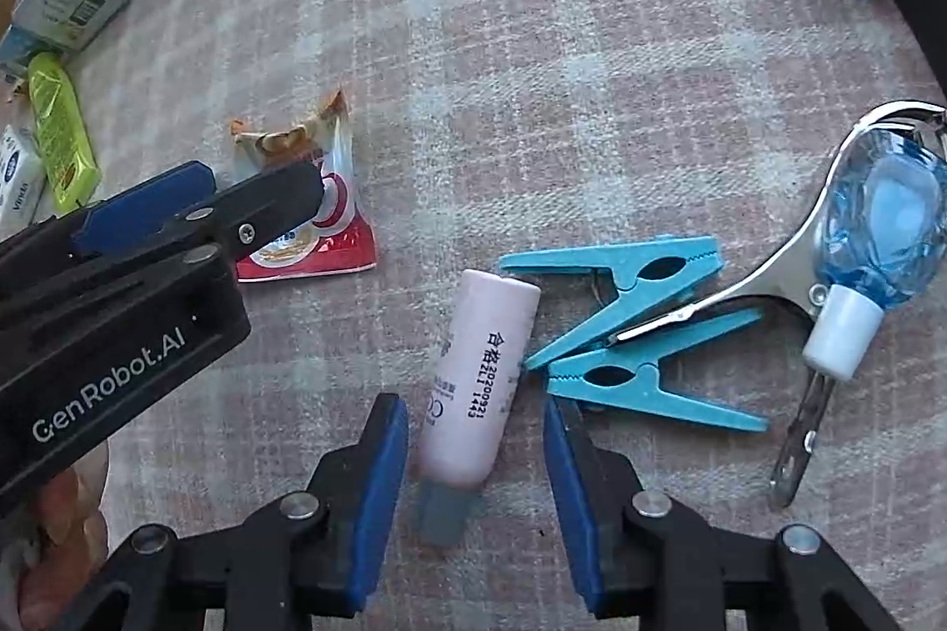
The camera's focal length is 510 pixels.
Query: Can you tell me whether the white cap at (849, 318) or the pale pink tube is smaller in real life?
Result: the white cap
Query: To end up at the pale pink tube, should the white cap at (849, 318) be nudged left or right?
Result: left
